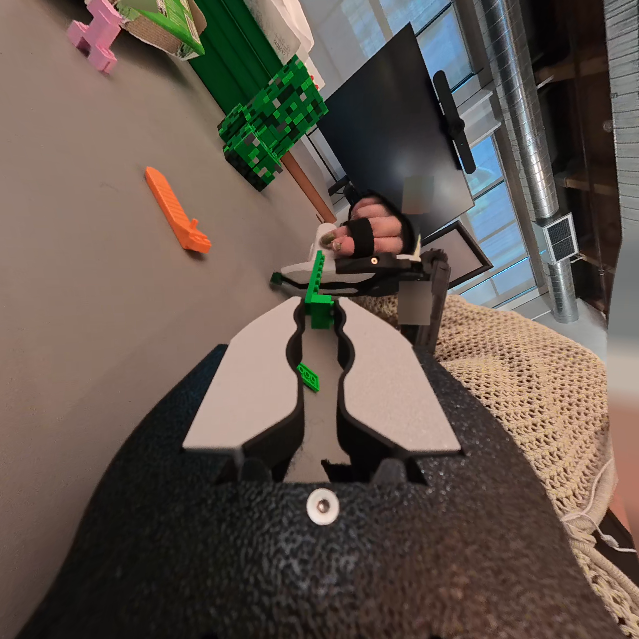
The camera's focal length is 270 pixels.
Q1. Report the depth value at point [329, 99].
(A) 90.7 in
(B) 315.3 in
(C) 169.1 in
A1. A

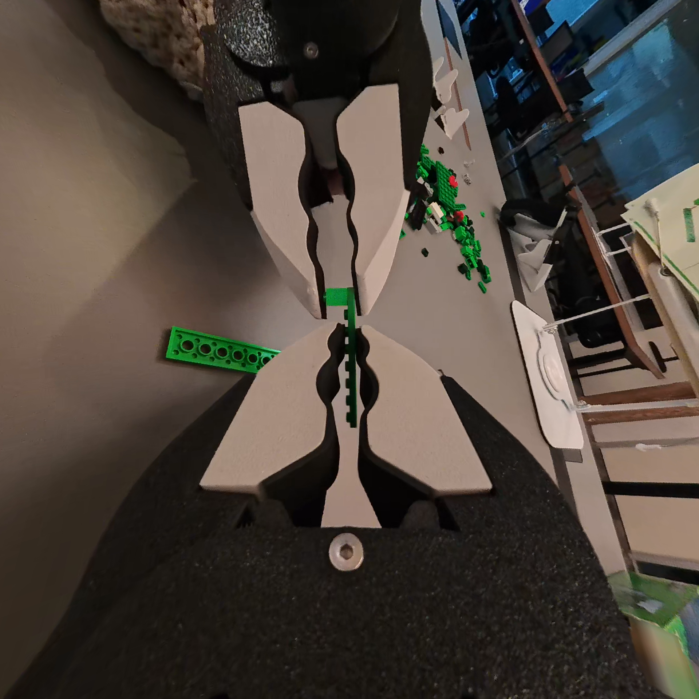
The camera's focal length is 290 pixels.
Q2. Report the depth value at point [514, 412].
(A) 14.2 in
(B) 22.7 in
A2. A

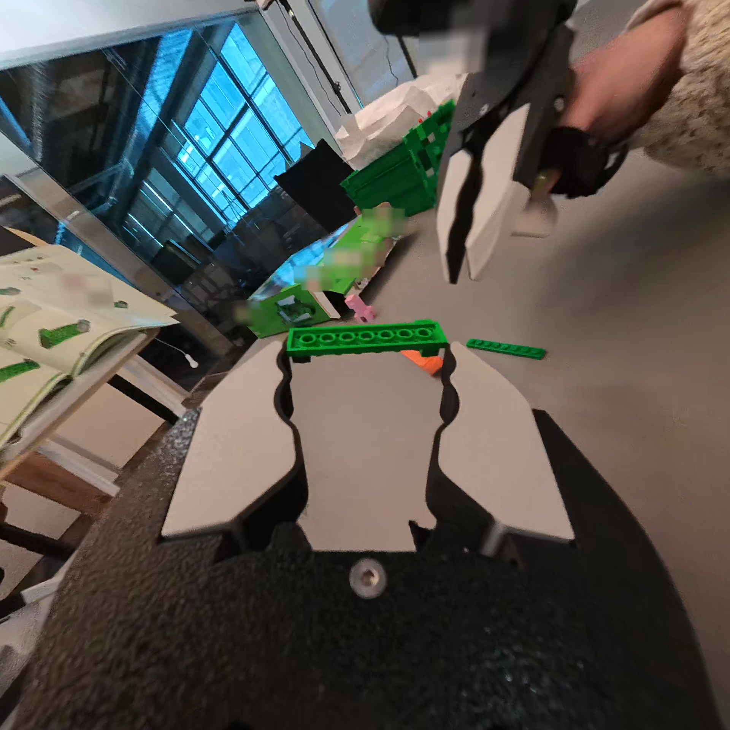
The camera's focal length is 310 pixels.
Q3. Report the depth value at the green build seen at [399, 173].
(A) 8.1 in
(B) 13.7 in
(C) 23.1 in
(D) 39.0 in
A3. C

